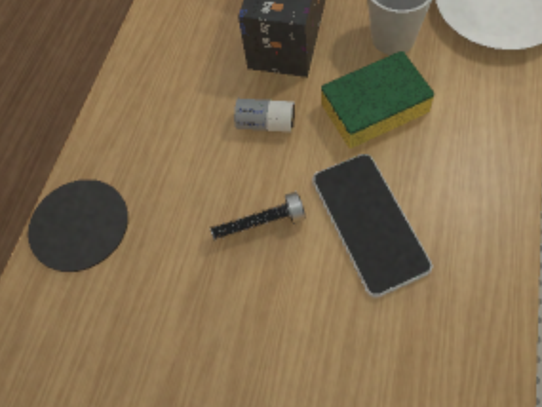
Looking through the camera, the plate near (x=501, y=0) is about 74.3 centimeters away.
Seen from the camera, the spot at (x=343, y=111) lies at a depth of 65.7 centimeters.
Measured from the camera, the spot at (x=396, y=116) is 66.1 centimeters away.
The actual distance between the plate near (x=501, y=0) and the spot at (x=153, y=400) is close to 58.5 centimeters.
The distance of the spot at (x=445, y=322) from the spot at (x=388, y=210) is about 11.8 centimeters.
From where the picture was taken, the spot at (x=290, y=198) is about 62.7 centimeters away.
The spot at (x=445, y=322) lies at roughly 59.6 centimeters from the camera.
